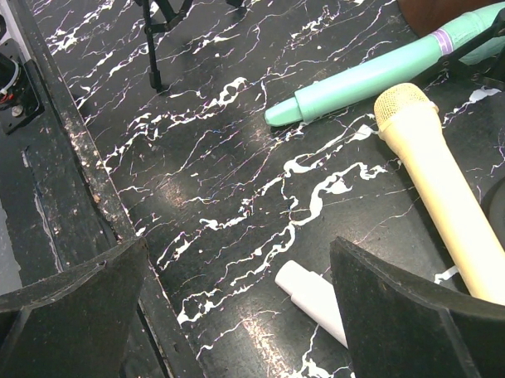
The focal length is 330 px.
The pale yellow microphone at pixel (408, 119) — left of the gripper or not?
Nope

Relative to my fingertips, how far to the side is the teal-green microphone at pixel (361, 82) in inches?
4.6 inches right

Depth of the teal-green microphone at pixel (361, 82) from the viewer in inches?
12.0 inches

In gripper-forward terms, how far away is the pale yellow microphone at pixel (408, 119) from the tips in inches?
5.5 inches

